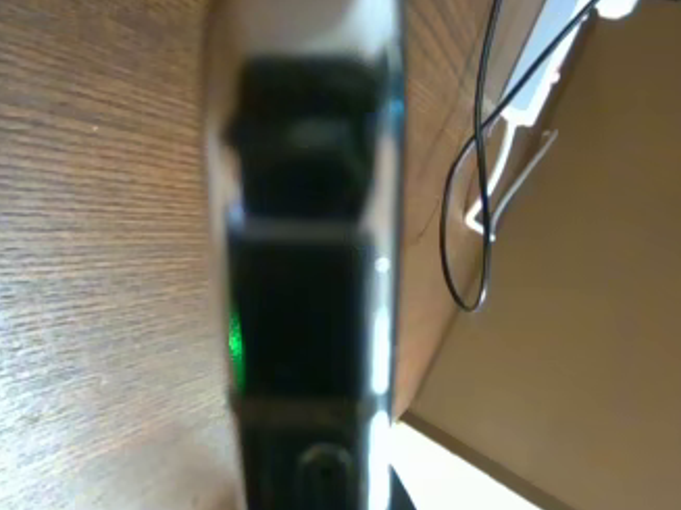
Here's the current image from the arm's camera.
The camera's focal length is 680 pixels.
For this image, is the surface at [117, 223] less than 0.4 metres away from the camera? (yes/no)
Yes.
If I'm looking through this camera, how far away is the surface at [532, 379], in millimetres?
922 millimetres.
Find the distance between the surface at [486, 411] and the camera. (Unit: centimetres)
95.2 centimetres.
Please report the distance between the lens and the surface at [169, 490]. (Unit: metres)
0.282 metres.
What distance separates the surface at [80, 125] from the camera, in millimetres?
145 millimetres.
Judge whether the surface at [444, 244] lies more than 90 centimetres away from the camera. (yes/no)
No.
